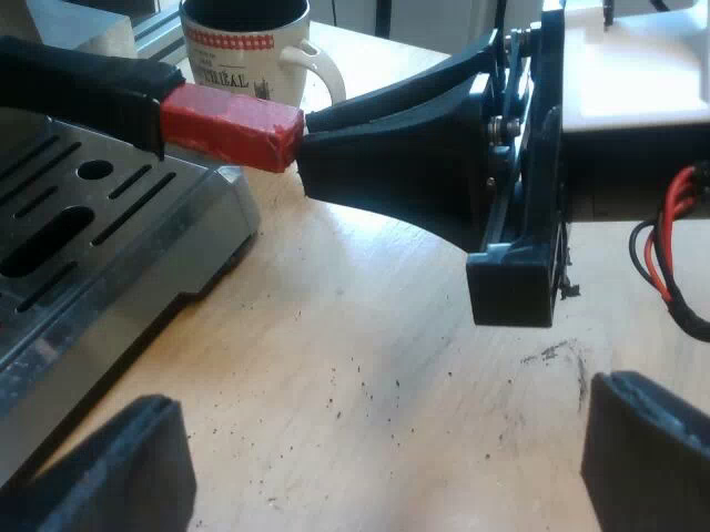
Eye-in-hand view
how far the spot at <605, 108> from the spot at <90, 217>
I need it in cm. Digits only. 26.4
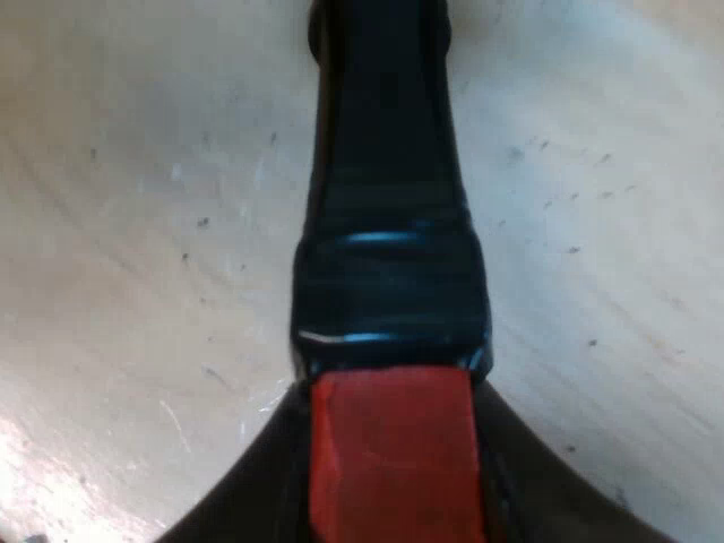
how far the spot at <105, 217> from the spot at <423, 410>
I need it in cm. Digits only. 15.8
